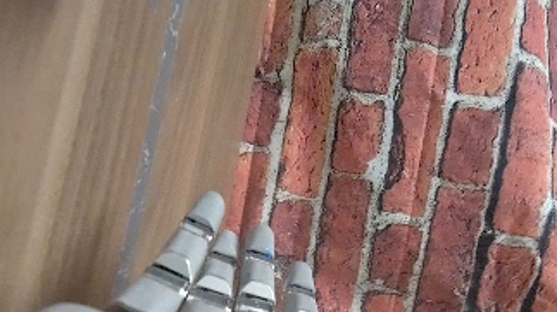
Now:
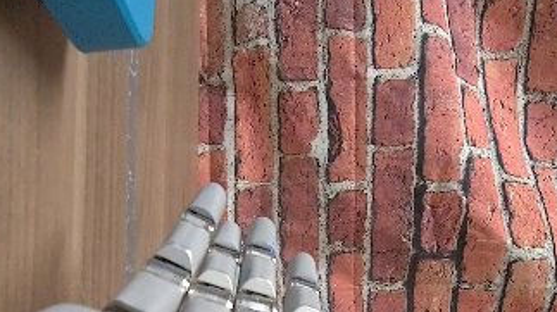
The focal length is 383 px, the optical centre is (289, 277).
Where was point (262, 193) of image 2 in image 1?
[303, 210]
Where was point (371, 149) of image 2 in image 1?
[436, 182]
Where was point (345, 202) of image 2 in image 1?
[395, 237]
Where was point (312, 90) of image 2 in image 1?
[379, 105]
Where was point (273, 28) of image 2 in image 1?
[346, 30]
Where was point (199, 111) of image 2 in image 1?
[249, 107]
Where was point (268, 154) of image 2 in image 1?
[317, 167]
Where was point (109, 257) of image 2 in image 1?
[94, 255]
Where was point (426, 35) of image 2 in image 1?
[522, 65]
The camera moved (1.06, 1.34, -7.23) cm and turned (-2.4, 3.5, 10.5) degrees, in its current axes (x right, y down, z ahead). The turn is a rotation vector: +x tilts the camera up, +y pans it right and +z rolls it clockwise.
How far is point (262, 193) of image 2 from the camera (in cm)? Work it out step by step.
Match in image 1: (303, 210)
Lens distortion: small, but non-square pixels can throw off triangulation
Estimated depth ≈ 59.1 cm
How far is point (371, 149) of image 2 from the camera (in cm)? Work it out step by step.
Match in image 1: (436, 182)
Lens distortion: small, but non-square pixels can throw off triangulation
Estimated depth ≈ 55.6 cm
